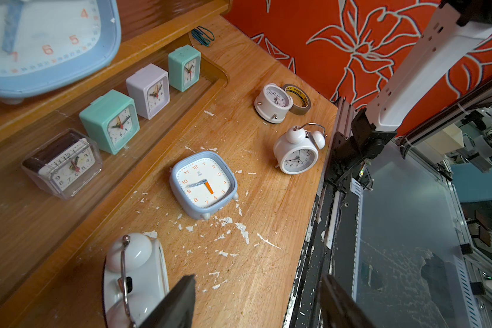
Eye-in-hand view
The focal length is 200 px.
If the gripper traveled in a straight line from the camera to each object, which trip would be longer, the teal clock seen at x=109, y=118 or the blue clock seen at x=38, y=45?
the teal clock
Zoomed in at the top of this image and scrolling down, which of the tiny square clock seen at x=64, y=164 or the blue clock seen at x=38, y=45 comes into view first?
the blue clock
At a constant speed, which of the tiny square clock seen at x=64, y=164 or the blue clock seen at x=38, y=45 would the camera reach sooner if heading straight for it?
the blue clock
